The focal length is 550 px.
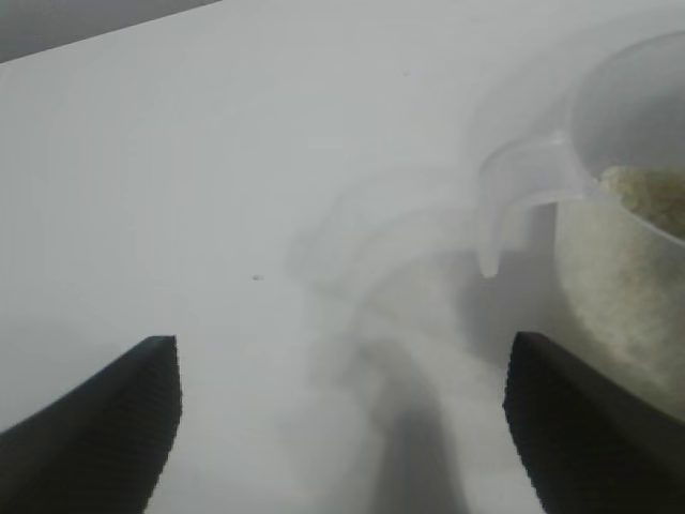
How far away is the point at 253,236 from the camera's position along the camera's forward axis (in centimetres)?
22.3

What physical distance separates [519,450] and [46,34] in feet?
1.413

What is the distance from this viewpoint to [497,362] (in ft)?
0.559

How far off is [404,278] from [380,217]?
3.2 centimetres

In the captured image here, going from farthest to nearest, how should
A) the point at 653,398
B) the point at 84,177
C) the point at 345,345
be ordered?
1. the point at 84,177
2. the point at 345,345
3. the point at 653,398

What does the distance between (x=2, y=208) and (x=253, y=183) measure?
0.397 ft

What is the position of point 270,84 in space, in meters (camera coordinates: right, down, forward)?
(-0.041, -0.083, 0.290)

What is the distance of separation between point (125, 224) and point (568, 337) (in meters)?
0.182

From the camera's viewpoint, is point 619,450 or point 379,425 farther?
point 379,425

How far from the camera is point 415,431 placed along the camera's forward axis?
16.1 centimetres

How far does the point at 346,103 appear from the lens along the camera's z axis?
268mm

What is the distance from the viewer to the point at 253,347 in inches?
7.43

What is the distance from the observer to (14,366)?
0.199m

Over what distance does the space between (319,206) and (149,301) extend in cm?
7.5

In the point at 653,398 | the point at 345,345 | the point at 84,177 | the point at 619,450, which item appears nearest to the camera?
the point at 619,450

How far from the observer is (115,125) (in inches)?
11.43

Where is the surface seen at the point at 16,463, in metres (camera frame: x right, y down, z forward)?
(-0.044, 0.029, 0.073)

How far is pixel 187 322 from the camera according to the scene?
20.0cm

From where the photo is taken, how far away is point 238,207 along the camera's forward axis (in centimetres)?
23.5

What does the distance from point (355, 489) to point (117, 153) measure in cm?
20.2

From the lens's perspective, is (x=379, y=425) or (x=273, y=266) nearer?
(x=379, y=425)

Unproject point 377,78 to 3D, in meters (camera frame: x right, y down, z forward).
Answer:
(0.014, -0.082, 0.276)

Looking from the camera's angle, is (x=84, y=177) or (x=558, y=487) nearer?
(x=558, y=487)
